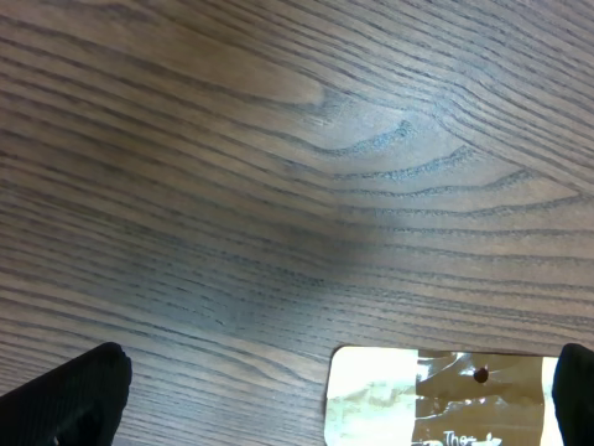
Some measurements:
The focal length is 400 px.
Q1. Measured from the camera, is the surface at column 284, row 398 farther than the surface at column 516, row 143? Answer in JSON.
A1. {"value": true}

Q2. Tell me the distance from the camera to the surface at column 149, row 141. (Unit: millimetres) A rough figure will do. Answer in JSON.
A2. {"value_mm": 174}

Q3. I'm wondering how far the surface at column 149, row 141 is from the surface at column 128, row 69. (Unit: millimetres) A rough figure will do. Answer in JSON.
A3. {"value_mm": 29}

